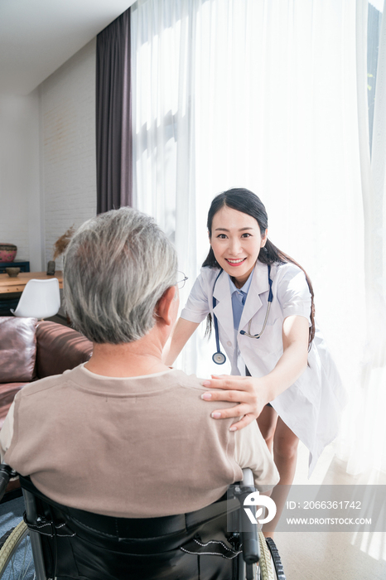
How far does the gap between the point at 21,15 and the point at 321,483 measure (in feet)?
15.5

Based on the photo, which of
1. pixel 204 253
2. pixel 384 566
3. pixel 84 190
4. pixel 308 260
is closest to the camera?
pixel 384 566

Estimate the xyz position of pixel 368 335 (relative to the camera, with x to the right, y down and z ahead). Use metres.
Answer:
(0.91, 0.24, 2.01)

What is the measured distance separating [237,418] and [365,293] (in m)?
1.55

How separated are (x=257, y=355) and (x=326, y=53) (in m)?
1.68

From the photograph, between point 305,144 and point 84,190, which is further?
point 84,190

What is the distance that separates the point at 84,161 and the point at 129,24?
1783 mm

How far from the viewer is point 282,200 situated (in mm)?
2410

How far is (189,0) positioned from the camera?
296 centimetres

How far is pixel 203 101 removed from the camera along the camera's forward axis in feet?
9.61

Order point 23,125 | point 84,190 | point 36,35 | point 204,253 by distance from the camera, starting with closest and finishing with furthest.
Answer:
point 204,253
point 36,35
point 84,190
point 23,125

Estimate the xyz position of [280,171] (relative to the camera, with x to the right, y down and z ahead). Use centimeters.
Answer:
(54, -74, 238)

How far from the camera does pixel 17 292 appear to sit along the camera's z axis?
4242 mm

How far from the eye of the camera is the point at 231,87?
8.67 feet

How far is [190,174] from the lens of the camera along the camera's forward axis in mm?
3076

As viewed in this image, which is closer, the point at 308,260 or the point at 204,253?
the point at 308,260

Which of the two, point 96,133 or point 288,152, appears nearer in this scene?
point 288,152

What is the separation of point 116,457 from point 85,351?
164cm

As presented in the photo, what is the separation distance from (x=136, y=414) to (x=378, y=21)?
7.13 feet

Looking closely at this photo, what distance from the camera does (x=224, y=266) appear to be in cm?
150

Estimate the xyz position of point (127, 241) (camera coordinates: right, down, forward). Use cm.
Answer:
(-12, -9, 70)

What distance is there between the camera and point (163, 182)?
3.45m

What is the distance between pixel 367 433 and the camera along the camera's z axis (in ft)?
6.82
